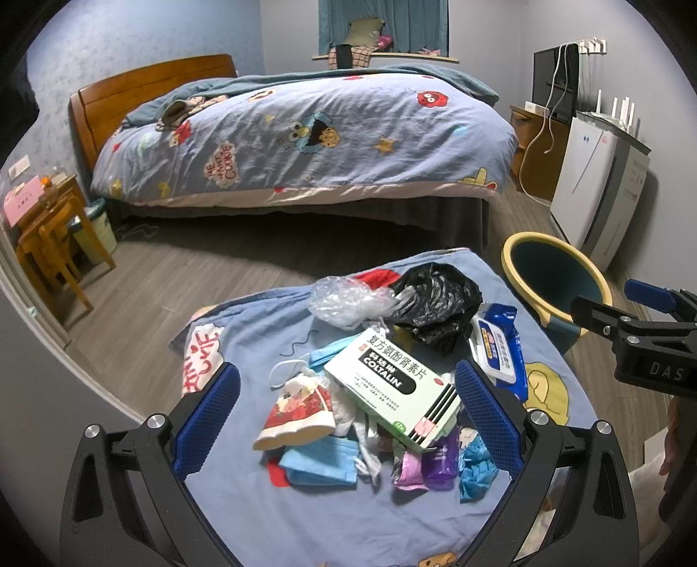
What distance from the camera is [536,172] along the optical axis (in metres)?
1.158

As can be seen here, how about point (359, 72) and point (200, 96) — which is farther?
point (200, 96)

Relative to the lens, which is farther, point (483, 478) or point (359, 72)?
point (359, 72)

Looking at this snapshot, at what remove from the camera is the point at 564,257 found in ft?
1.502

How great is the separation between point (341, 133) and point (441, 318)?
1.750 feet

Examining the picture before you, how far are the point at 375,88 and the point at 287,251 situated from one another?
1.916ft

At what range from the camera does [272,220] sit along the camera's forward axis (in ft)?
3.373

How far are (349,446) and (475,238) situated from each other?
620 millimetres

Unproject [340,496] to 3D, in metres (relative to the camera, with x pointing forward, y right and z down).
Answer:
(0.209, -0.009, 0.208)

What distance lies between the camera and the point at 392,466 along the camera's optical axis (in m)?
0.231

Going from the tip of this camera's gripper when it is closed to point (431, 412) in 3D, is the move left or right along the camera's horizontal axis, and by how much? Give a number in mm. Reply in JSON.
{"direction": "right", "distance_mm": 78}

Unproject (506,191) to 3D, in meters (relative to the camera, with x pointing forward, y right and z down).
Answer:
(1.273, 0.905, -0.552)

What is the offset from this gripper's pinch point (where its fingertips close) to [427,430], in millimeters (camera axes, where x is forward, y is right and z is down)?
(83, 72, 95)

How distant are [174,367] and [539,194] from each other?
1.883 metres

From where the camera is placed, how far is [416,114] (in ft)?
1.680

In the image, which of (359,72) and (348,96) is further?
(359,72)

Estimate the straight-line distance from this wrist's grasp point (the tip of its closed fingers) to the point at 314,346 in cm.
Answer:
22.9

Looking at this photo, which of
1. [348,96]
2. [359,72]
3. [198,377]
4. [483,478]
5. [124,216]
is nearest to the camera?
[483,478]

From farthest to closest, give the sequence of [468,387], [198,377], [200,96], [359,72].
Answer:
[200,96]
[359,72]
[198,377]
[468,387]

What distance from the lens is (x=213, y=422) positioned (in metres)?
0.080

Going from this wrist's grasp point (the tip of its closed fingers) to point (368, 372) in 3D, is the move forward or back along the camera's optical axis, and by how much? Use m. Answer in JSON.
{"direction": "forward", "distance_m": 0.124}

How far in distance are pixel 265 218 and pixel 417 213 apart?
0.647m

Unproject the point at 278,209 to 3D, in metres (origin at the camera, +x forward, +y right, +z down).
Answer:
(0.785, -0.218, -0.243)

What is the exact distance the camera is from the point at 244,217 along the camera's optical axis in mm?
1057

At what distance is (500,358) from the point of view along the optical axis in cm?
27.0

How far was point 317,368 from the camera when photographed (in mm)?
301

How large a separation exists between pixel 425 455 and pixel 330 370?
0.130m
